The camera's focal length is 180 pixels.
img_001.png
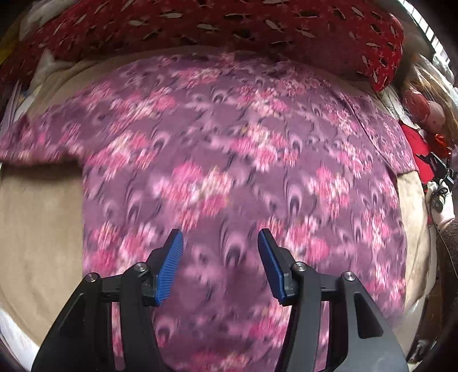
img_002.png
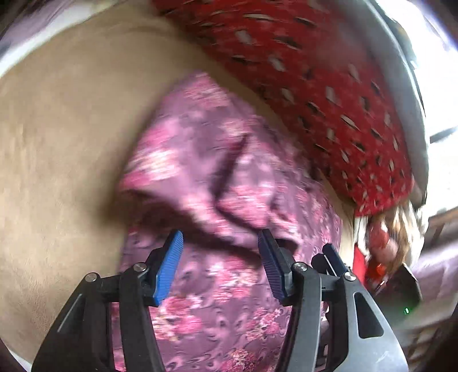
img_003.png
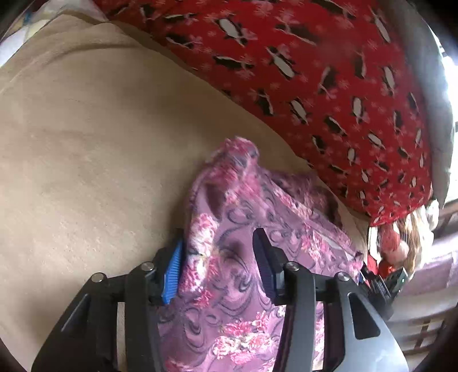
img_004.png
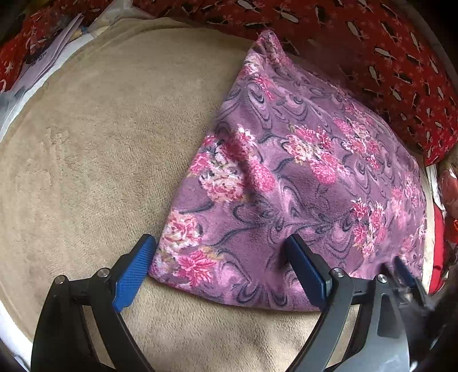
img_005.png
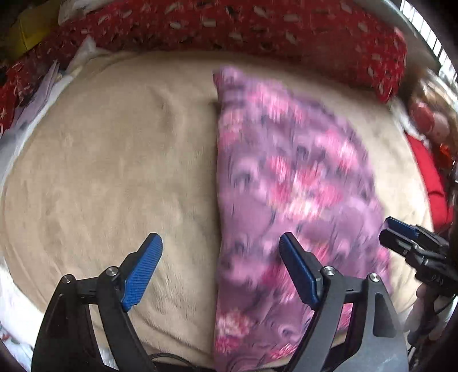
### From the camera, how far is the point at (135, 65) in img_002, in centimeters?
20.3

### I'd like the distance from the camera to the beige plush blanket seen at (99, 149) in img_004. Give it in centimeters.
14.0

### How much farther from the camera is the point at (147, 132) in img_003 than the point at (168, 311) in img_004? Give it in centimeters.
5.2

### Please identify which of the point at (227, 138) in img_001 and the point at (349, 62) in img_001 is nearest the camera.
point at (227, 138) in img_001

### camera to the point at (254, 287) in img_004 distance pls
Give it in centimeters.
10.4

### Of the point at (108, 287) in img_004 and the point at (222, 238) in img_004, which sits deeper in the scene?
point at (222, 238) in img_004

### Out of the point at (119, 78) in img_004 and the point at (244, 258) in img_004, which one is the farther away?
point at (119, 78) in img_004

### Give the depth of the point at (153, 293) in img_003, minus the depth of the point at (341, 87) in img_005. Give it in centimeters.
-28.3

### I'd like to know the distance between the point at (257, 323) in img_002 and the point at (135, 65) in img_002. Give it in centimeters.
42.3

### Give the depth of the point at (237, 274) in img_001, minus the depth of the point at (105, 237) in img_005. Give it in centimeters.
-2.2

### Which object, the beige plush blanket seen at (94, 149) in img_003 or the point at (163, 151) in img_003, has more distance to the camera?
point at (163, 151) in img_003

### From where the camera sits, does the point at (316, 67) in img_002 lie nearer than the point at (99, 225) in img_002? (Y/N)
N

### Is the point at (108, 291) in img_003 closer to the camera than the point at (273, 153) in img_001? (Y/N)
Y

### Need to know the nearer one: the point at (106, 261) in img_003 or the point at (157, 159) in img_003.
point at (106, 261) in img_003

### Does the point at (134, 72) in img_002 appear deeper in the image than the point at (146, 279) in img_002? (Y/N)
Y

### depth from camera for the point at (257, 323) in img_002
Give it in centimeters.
18.9

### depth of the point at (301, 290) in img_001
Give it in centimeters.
6.0

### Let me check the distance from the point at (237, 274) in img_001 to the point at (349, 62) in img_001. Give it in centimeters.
51.3

